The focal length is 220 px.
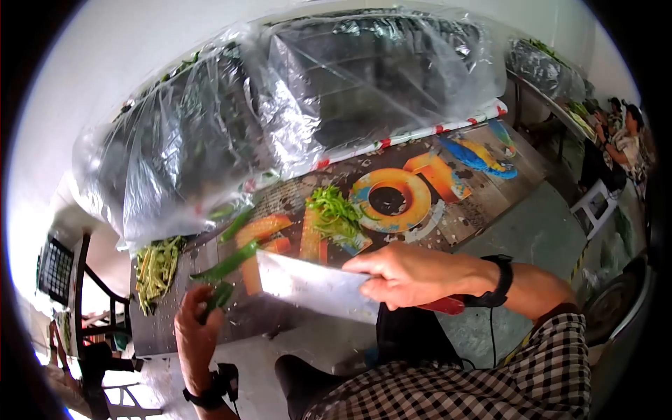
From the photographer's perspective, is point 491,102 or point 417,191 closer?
point 417,191

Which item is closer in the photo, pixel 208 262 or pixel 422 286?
pixel 422 286

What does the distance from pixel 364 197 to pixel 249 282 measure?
0.25 meters

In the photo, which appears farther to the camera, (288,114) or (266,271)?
(288,114)

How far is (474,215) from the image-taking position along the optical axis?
0.34 metres

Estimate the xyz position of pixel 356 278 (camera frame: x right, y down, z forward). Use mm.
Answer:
(26, 73, 246)

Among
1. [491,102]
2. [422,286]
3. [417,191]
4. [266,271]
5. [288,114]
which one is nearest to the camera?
[422,286]

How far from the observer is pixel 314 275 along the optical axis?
0.27m

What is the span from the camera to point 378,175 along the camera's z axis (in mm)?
410

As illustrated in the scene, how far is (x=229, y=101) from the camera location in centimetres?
32.4

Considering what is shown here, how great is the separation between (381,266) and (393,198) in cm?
20.0

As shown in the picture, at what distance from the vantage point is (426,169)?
0.41 m

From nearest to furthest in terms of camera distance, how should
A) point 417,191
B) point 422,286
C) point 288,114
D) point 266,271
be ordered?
1. point 422,286
2. point 266,271
3. point 288,114
4. point 417,191

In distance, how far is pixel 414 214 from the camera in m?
0.35

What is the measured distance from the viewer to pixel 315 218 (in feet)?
1.24

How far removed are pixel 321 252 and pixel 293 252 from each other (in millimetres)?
48

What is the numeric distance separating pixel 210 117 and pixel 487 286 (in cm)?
43.4

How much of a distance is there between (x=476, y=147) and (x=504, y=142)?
122 mm

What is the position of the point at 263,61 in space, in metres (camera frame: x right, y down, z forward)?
(-0.121, -0.263, 0.280)

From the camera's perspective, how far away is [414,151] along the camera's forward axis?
44.0 centimetres

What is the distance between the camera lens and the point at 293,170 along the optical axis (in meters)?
0.40

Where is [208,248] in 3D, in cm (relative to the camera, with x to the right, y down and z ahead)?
(-25.4, 6.3, 37.7)

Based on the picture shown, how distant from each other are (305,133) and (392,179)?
184mm
